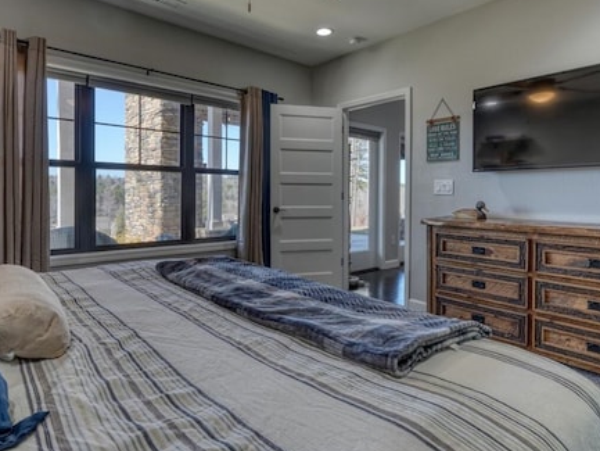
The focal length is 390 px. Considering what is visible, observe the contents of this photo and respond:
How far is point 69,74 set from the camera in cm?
294

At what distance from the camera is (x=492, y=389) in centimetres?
84

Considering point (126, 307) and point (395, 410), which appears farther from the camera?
point (126, 307)

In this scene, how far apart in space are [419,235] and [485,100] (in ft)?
4.26

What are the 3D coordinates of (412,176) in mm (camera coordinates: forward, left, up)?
(3710, -1064, 470)

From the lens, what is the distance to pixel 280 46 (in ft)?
13.1

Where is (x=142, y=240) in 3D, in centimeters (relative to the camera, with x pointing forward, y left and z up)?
(353, 142, -13)

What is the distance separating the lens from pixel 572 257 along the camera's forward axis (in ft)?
7.70

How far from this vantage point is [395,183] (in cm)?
615

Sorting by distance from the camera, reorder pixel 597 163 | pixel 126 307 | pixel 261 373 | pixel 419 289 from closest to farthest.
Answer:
pixel 261 373 < pixel 126 307 < pixel 597 163 < pixel 419 289

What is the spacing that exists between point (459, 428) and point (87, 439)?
65 cm

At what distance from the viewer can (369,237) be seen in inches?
240

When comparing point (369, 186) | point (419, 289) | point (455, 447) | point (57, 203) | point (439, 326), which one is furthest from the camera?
point (369, 186)

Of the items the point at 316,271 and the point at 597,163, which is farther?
the point at 316,271

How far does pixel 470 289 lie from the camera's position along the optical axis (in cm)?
285

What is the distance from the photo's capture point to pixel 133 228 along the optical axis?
3.50m

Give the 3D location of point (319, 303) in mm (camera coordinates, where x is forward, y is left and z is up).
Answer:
(1387, -67, -266)

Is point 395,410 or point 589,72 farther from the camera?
point 589,72

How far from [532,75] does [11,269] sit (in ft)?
11.1

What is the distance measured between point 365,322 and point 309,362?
25 centimetres

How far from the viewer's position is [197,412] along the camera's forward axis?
0.78 metres

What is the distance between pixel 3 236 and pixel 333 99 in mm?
3374

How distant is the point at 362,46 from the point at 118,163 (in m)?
2.68
